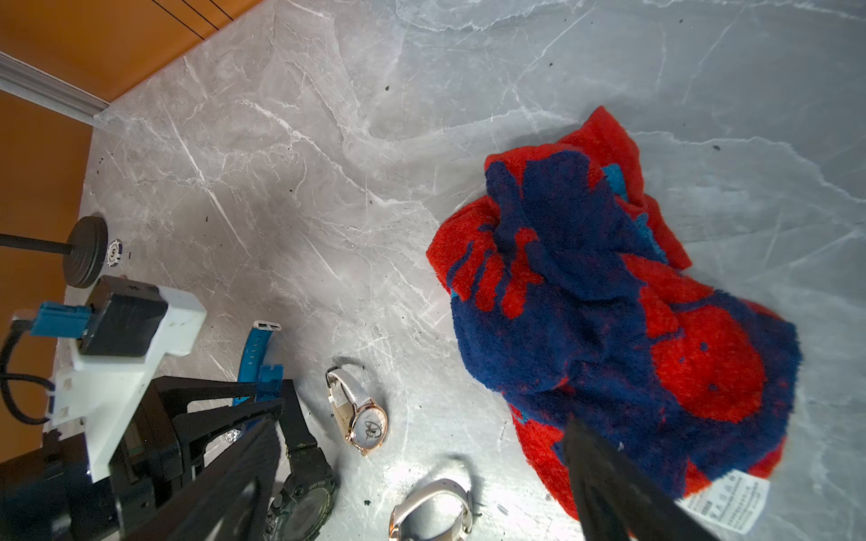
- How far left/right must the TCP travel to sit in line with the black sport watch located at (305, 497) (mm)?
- left 89 millimetres
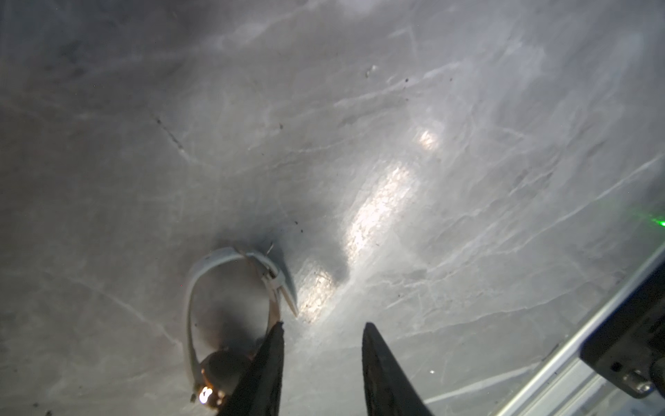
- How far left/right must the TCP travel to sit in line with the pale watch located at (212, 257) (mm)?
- left 49 millimetres
